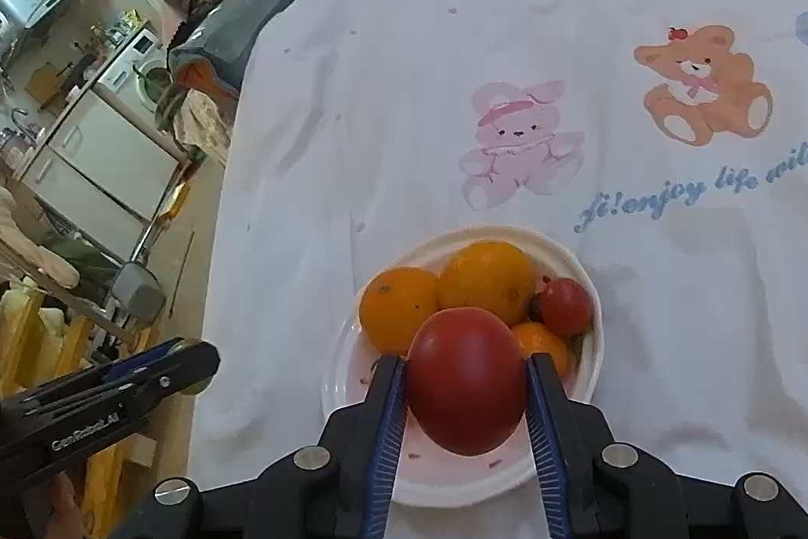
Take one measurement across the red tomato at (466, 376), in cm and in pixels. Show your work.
Real span ≈ 3.8 cm
Edges: (466, 307), (466, 455)
Span in the image = 455 − 307 = 148 px
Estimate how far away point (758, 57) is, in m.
0.304
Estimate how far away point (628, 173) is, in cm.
31.6
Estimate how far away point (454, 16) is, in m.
0.527
